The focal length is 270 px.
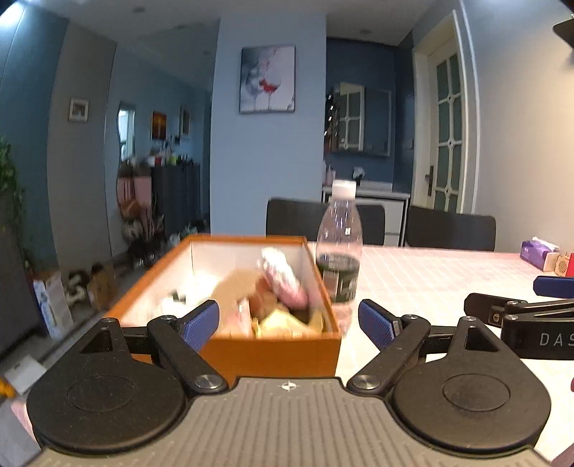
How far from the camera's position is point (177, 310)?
27.6 cm

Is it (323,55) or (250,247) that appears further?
(323,55)

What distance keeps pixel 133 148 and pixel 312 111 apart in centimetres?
213.8

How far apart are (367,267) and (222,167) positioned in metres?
1.76

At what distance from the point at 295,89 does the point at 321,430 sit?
2.22 meters

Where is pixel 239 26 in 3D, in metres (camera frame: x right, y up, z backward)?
(-0.434, 1.814, -1.731)

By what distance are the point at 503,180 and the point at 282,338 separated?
4.450 ft

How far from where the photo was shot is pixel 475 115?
3.693 feet

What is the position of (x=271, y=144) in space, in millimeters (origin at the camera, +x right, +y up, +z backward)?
(-147, 757, -2044)

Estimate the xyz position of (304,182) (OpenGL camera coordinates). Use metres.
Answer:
(0.110, 0.454, -2.120)

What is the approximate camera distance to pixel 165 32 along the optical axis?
1915 millimetres

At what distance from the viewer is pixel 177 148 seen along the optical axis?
3.69 m

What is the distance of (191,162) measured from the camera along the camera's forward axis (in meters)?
3.62

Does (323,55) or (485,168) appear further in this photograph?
(323,55)

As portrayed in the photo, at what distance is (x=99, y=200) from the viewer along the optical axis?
216.3 centimetres

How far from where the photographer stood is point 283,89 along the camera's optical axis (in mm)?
1887

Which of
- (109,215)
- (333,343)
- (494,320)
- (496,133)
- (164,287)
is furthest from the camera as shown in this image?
(109,215)

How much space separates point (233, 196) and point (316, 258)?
6.338 ft

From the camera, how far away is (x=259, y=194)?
216.7 centimetres

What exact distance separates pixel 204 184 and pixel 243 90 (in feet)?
7.76

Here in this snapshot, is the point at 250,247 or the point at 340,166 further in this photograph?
the point at 340,166

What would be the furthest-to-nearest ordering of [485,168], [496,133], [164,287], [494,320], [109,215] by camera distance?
[109,215]
[485,168]
[496,133]
[164,287]
[494,320]

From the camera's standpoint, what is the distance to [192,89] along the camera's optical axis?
151.51 inches
